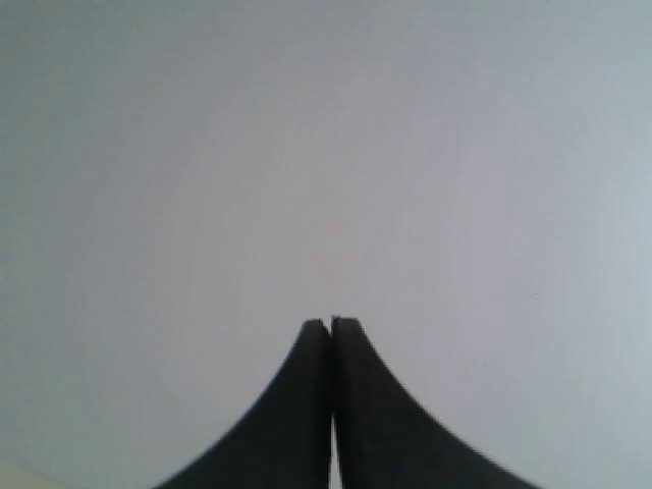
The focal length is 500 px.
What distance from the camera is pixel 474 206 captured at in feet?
1.513

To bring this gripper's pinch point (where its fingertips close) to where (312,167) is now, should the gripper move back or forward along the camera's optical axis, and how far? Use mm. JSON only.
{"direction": "forward", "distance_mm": 349}

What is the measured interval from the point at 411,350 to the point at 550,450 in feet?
0.545

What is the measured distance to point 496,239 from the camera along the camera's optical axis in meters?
0.465

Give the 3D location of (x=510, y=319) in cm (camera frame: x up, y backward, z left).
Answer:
(-9.2, -47.5, -17.6)

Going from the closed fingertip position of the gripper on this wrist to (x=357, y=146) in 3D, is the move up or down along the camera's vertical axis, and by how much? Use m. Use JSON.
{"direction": "up", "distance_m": 0.102}

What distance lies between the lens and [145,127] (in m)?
0.476

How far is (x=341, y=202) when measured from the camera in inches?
18.53

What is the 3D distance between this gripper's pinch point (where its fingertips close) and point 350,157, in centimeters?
35.7

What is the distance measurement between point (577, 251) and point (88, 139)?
46.8cm

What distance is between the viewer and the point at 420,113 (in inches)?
17.83

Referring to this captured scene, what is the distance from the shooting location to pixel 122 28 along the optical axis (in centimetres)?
46.4

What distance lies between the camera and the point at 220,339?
0.496m

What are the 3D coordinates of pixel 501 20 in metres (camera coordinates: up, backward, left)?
(0.174, -0.439, -0.154)

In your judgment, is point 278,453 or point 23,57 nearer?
point 278,453

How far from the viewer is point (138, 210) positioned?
48.8 centimetres

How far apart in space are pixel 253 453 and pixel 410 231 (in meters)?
0.413

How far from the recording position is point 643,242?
0.457m

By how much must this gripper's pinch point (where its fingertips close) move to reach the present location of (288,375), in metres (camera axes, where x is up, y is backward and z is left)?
(0.004, 0.029, 0.008)

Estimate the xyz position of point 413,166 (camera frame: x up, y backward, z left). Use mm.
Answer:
(51, -460, -82)

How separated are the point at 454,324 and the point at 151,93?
35.9 centimetres

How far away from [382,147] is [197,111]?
0.578 ft

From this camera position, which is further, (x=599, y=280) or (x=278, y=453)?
(x=599, y=280)

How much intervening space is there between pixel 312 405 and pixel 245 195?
16.00 inches
